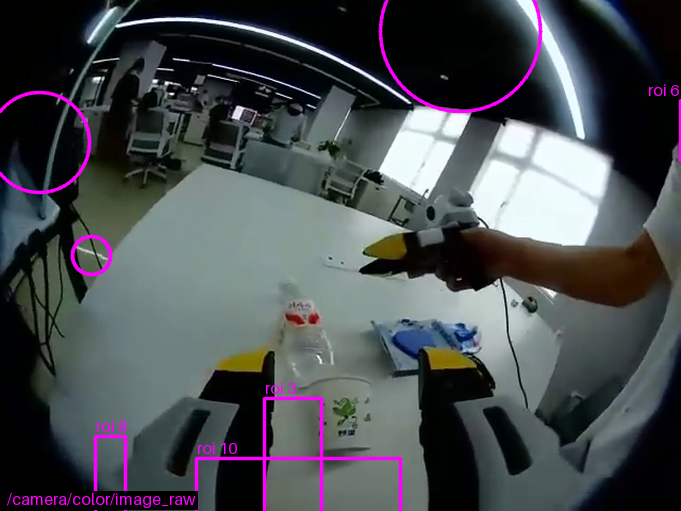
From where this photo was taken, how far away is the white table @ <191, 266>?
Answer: About 0.32 m
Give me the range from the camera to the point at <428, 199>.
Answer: About 3.32 m
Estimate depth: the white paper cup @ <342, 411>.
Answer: About 0.18 m
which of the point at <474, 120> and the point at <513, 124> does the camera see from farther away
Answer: The point at <474, 120>
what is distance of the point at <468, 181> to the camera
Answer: About 2.69 m
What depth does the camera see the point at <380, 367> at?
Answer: About 0.33 m
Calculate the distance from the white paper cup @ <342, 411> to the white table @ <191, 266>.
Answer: About 0.32 m
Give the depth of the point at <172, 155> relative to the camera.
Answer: About 2.77 m
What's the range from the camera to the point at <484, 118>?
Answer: About 2.48 m
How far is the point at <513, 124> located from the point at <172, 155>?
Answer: About 5.45 m
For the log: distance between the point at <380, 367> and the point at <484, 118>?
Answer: About 3.71 m
